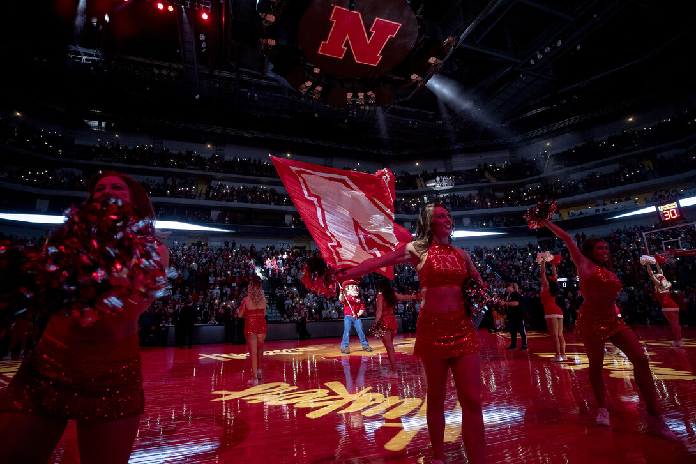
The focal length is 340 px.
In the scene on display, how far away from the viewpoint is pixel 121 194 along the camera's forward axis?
1.83 metres

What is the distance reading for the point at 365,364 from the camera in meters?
7.91

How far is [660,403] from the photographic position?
405 centimetres

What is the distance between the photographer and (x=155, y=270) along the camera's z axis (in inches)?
62.9

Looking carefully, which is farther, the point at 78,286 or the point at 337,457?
the point at 337,457

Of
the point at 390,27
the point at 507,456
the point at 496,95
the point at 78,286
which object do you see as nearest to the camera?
the point at 78,286

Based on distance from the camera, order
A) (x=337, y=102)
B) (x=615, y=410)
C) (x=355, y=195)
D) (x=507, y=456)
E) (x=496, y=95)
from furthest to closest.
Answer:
(x=496, y=95) > (x=337, y=102) > (x=355, y=195) > (x=615, y=410) > (x=507, y=456)

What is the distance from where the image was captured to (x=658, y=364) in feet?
20.5

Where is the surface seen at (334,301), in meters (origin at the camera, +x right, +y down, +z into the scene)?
(-0.70, 3.55, 17.50)

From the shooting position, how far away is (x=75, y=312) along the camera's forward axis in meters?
1.40

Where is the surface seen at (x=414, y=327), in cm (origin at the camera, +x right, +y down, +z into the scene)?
(343, 497, 1780)

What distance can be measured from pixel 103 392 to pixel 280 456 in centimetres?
201

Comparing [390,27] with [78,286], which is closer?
[78,286]

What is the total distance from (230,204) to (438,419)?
2530 centimetres

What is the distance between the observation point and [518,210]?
2841 cm

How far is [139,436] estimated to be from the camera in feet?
11.8

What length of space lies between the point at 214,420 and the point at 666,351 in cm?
932

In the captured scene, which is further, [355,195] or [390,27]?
[390,27]

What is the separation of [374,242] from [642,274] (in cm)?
1800

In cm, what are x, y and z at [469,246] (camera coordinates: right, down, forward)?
(1036, 120, 2938)

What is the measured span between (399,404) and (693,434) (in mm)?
2836

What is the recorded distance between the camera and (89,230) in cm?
152

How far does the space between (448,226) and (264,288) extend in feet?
56.4
